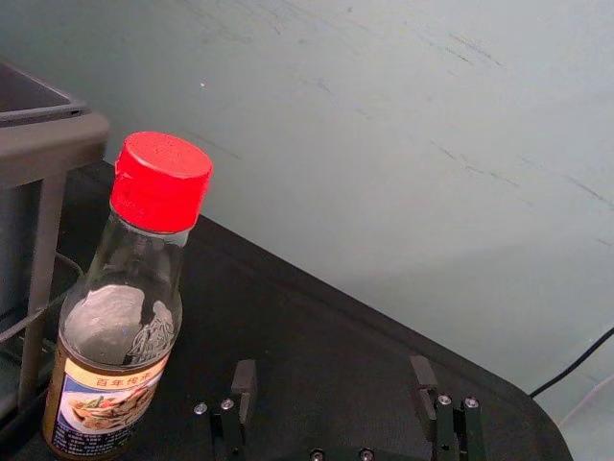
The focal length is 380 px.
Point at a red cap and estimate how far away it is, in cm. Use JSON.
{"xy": [163, 173], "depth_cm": 11.8}
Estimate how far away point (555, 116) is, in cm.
55.0
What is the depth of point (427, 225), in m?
0.664
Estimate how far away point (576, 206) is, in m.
0.593
